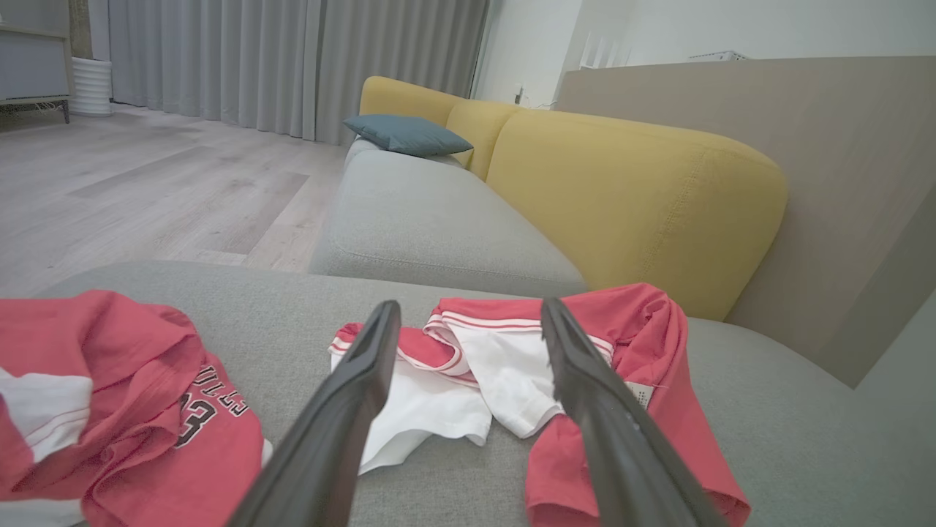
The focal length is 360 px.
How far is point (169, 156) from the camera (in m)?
1.900
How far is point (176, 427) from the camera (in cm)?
19.0
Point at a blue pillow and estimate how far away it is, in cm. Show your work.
Pixel: (406, 135)
Edges: (344, 121), (473, 148)
Span in the image = √((473 - 344)² + (148 - 121)²) = 132 px
Physical span ≈ 65.1 cm
Depth = focal length × physical span / span in the image = 360 × 65.1 / 132 = 177.5 cm
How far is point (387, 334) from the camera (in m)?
0.092
